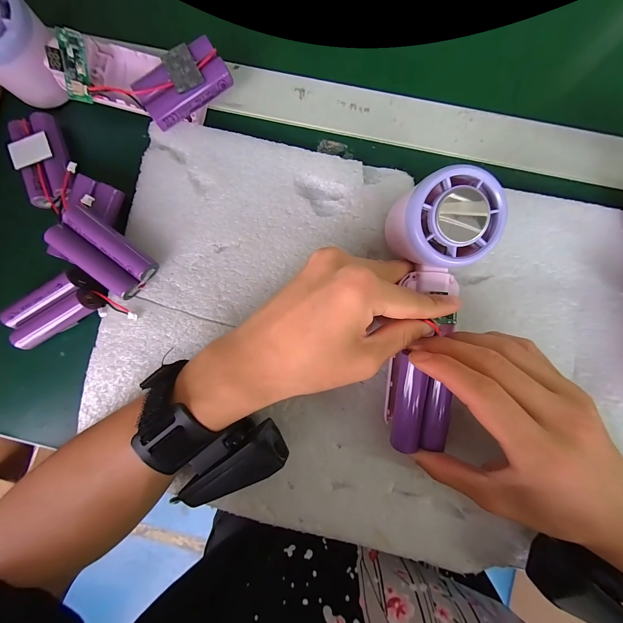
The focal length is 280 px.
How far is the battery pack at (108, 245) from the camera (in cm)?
20.6
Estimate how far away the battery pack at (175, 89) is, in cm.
21.0
